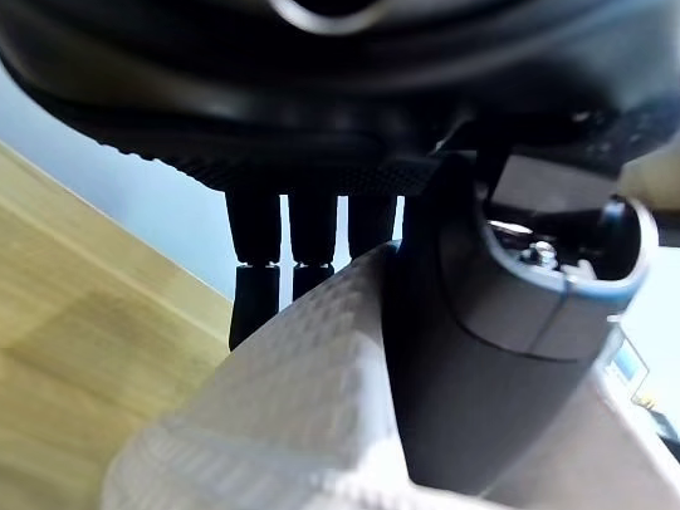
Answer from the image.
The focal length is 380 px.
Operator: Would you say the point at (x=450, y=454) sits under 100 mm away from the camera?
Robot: yes
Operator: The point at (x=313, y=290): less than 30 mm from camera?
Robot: no
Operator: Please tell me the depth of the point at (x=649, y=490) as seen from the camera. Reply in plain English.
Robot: That's 61 mm.
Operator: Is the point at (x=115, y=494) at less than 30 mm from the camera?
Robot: no
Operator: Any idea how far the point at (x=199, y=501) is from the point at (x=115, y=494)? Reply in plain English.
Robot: 24 mm or so.
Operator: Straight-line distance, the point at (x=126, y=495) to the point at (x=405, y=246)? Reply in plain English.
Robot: Straight line: 65 mm.
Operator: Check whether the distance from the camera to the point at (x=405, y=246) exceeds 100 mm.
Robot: no
